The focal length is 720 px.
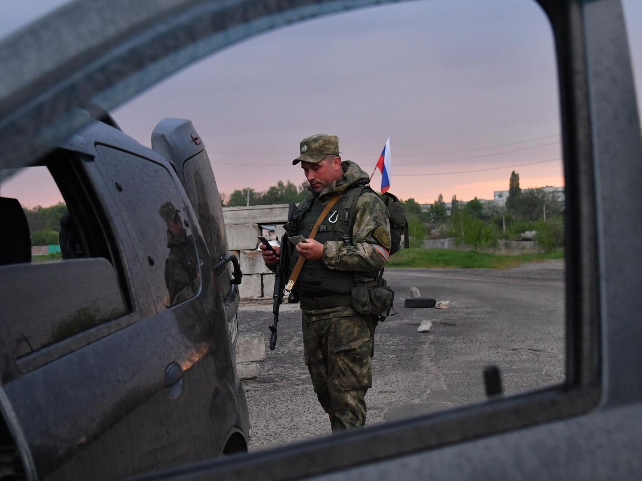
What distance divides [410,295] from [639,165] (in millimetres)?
11729

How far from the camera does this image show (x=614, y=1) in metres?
1.02

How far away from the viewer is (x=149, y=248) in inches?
80.8

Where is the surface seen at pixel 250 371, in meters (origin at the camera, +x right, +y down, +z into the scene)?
(-0.61, 1.14, 6.18)

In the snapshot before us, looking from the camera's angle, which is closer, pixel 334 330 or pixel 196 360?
pixel 196 360

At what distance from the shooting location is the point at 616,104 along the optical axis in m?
1.01

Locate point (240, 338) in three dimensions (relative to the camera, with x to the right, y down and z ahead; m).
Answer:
(-0.76, 0.93, 6.75)

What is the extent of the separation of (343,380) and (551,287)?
11.3 meters

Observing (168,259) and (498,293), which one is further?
(498,293)

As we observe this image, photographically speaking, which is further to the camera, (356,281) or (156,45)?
(356,281)

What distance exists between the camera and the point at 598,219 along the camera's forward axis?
3.25 ft

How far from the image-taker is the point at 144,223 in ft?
6.84

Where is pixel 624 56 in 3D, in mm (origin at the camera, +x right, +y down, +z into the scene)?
(419, -255, 1013)

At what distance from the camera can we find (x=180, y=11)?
0.78 metres

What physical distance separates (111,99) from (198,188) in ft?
12.0

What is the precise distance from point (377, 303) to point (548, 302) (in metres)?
8.22

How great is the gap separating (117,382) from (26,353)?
0.83 feet

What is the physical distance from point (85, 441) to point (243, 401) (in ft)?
4.17

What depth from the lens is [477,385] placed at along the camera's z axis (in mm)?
5747

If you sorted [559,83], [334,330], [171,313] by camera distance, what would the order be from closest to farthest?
[559,83] → [171,313] → [334,330]

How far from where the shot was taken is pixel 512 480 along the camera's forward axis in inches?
36.3

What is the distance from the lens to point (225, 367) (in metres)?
2.40

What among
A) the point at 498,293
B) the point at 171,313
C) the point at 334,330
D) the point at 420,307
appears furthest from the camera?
the point at 498,293
